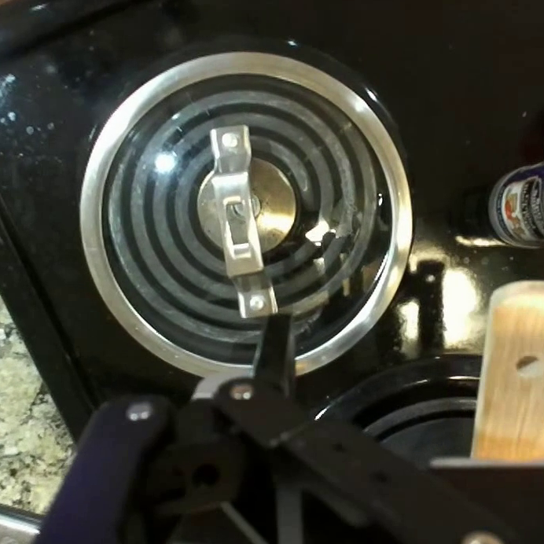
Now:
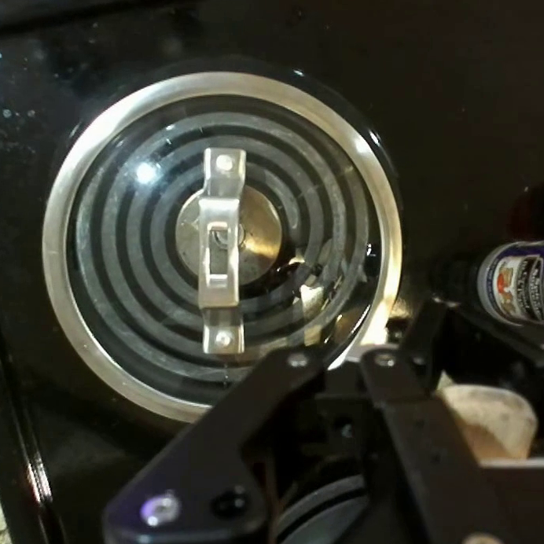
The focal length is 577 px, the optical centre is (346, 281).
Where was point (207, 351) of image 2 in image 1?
[244, 316]
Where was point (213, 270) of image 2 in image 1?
[235, 241]
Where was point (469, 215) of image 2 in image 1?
[472, 149]
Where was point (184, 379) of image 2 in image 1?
[232, 345]
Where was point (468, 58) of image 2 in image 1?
out of view
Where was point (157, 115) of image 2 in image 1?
[163, 106]
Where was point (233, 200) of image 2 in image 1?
[243, 174]
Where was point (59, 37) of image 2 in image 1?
[63, 49]
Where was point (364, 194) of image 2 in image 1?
[366, 147]
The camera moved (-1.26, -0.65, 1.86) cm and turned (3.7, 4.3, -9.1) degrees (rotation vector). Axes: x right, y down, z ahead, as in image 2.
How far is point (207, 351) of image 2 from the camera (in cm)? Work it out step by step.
In image 1: (244, 316)
Lens distortion: small
With the camera's turn undone = (244, 316) rotated by (-3.7, -4.3, 9.1) degrees = (191, 334)
Shift in y = 334 - 351 = -17 px
Pixels from centre = 334 - 281 = 53 px
Depth = (focal length · move down - pixels from centre · move ahead) / shift = (577 · (-0.65) - 53 · 1.86) / (-17) = (-375.05 - 98.58) / (-17) = -473.63 / (-17) = 27.9 cm
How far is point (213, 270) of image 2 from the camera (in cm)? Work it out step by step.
In image 1: (235, 241)
Lens distortion: small
With the camera's turn undone = (235, 241) rotated by (-3.7, -4.3, 9.1) degrees = (195, 257)
Shift in x = 195 - 213 = -18 px
Pixels from centre = 195 - 346 = -151 px
Depth = (focal length · move right - pixels from centre · move ahead) / shift = (577 · (-1.26) - (-151) · 1.86) / (-18) = (-727.02 - (-280.86)) / (-18) = -446.16 / (-18) = 24.8 cm
